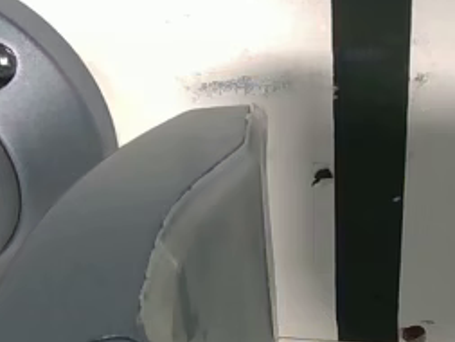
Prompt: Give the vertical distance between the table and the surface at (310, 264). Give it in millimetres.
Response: About 0 millimeters

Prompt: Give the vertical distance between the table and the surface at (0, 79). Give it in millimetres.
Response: About 16 millimeters

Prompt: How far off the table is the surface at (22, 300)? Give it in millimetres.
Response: About 119 millimeters

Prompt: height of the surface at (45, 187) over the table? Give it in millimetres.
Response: About 20 millimeters

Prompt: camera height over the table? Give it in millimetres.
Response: About 176 millimeters

